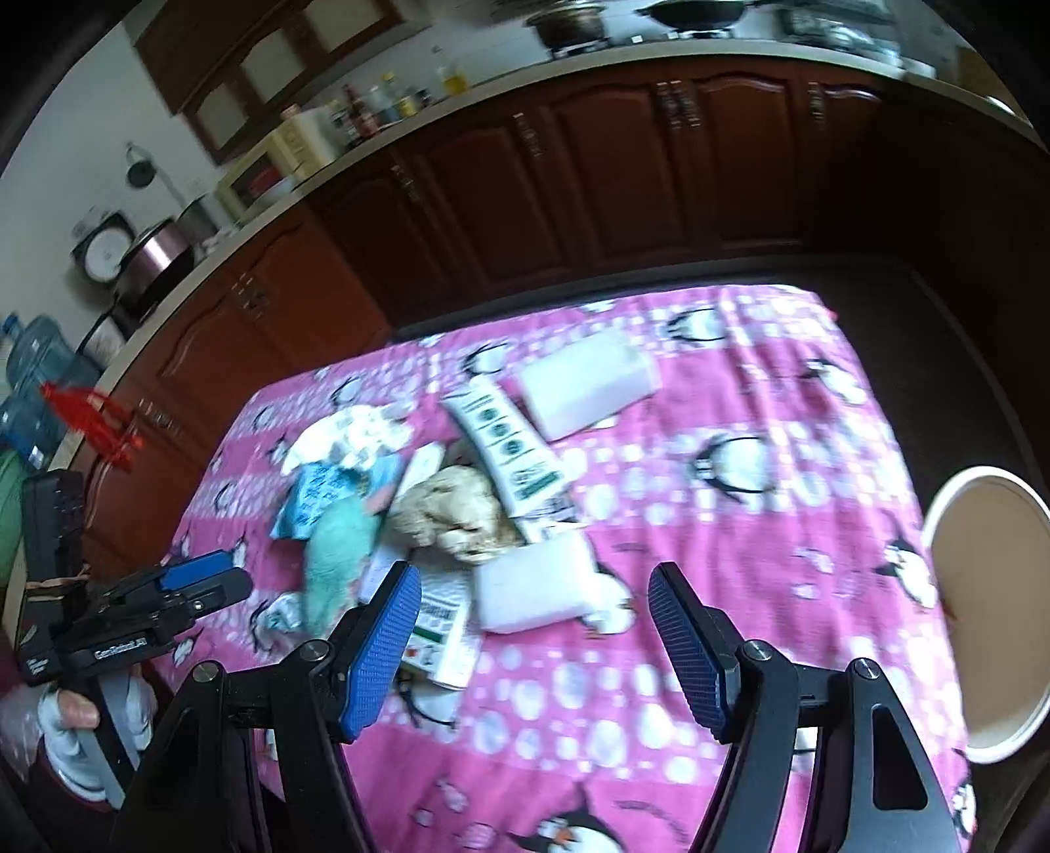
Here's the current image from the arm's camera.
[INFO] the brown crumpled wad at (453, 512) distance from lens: 20 centimetres.
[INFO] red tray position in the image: Not in this picture.
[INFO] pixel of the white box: (531, 583)
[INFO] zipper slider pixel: Zipper slider not found.
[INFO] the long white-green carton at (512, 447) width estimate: 4 centimetres.
